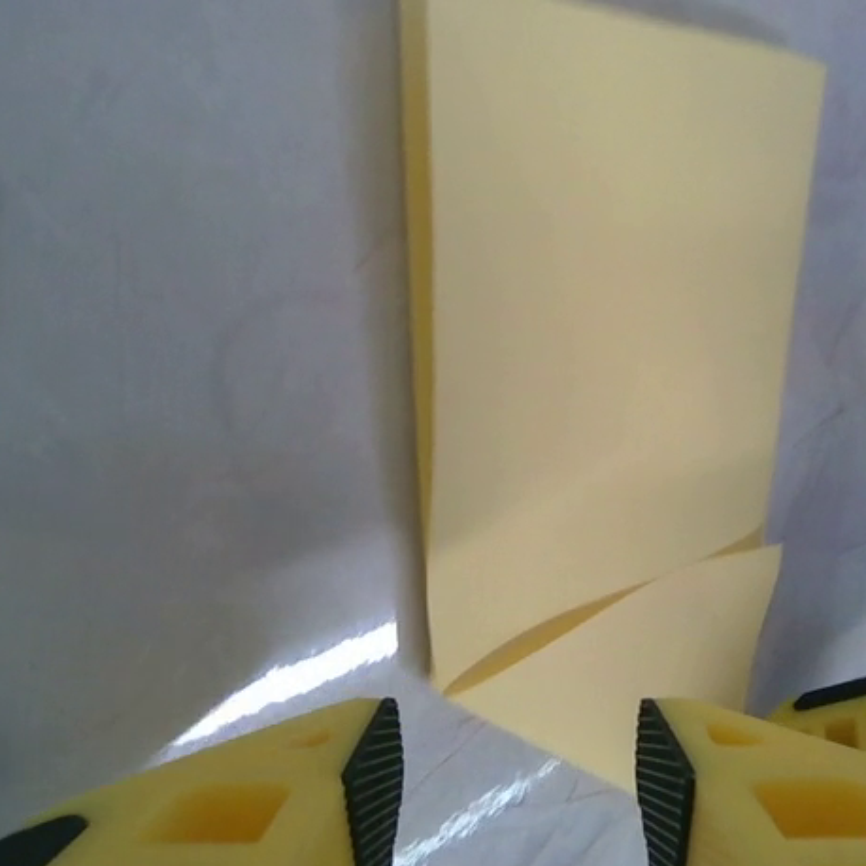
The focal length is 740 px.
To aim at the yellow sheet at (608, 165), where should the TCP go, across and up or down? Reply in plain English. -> It needs 1.5 centimetres right and 6.2 centimetres up.
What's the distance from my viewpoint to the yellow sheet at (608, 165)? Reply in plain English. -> Depth: 12.2 centimetres.
